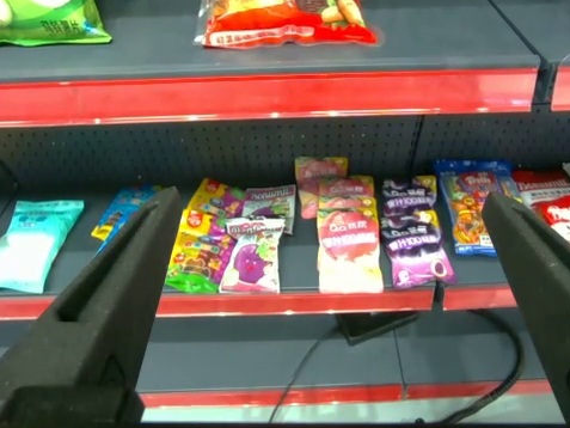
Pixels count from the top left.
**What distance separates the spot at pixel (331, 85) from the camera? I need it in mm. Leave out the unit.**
374

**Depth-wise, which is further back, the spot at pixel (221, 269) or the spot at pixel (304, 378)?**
spot at pixel (304, 378)

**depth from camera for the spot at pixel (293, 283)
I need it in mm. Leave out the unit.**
699

